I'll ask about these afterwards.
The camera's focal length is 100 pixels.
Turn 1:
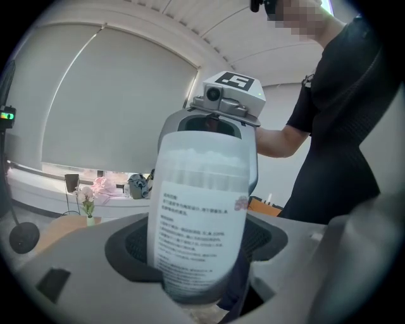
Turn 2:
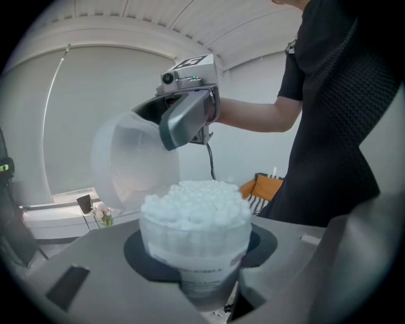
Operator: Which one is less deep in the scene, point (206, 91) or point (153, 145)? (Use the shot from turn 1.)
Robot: Point (206, 91)
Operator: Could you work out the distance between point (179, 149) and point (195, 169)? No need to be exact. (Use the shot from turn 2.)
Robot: 43 cm
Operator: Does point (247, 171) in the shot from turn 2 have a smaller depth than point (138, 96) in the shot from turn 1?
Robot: No
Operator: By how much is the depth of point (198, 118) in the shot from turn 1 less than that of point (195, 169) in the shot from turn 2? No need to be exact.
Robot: 140 cm
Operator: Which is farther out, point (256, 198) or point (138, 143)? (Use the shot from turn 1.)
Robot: Point (256, 198)
